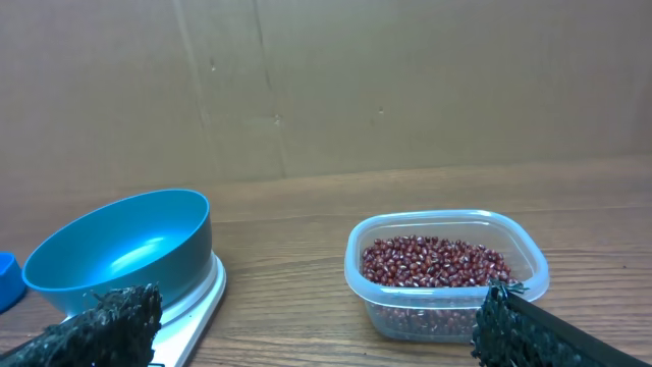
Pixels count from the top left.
the white scale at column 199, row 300 lateral position vs fingertips - Left: 0.127 m
the empty bright blue bowl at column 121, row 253 lateral position vs fingertips - Left: 0.240 m
the white scale depth (from camera) - 0.333 m
